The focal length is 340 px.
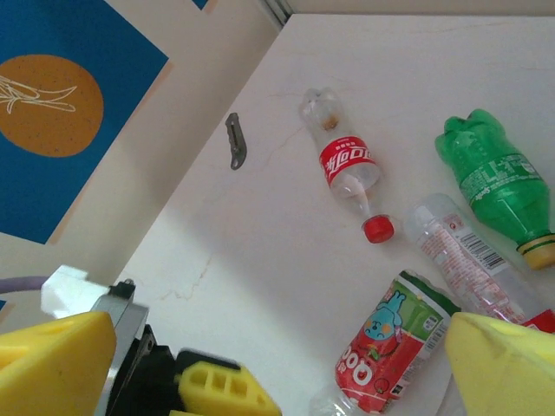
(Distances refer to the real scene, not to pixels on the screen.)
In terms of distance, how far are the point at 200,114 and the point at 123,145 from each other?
169 millimetres

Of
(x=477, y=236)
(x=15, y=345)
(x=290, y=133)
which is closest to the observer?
(x=15, y=345)

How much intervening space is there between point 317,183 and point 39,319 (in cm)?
61.2

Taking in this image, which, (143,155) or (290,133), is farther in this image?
(143,155)

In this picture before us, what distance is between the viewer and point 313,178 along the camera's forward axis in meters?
0.49

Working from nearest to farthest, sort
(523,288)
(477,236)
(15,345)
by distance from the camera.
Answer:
(15,345), (523,288), (477,236)

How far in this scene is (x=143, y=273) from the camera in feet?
2.07

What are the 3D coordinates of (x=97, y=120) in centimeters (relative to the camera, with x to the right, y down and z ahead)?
(-31.2, -15.2, 59.1)

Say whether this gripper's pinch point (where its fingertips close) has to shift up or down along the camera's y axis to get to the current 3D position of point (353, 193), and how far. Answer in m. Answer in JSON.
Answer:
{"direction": "up", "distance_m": 0.050}

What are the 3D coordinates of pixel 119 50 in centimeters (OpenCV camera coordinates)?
(-26.4, -26.6, 57.0)

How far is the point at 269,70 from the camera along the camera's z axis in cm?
65.7

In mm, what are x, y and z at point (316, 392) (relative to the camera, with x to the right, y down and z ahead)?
(44, 201, 369)

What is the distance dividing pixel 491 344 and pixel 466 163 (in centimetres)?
29.2

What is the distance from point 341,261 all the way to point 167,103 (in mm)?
464

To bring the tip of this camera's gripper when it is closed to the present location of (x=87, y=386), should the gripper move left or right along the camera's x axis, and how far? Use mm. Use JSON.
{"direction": "left", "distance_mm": 48}

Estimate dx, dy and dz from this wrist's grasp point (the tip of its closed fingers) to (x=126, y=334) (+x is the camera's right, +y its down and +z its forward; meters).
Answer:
(-0.071, 0.025, 0.063)

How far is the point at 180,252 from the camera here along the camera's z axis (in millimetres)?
592

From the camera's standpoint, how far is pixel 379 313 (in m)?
0.31

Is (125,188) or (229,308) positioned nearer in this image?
(229,308)

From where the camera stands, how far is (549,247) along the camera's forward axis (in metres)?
0.27

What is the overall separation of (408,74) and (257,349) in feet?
1.38

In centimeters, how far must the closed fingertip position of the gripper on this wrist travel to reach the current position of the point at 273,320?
35.9

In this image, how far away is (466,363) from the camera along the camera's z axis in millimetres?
85

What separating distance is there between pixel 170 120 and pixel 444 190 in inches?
20.48

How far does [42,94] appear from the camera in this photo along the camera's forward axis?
526 mm

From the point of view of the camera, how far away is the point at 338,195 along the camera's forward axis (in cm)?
41.3

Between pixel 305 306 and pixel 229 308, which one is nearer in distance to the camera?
pixel 305 306
